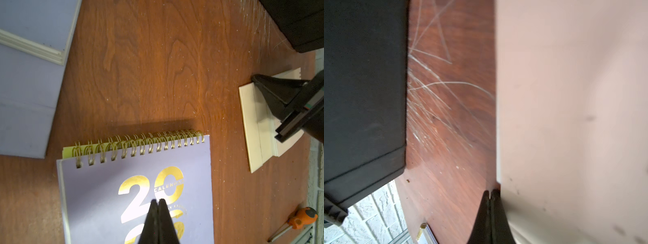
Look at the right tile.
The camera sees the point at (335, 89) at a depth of 0.10 m.
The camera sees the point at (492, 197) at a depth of 0.09 m.
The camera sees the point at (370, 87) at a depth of 0.11 m.
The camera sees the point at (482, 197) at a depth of 0.09 m.
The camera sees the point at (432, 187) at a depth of 0.18 m.
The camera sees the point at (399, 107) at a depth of 0.15 m.
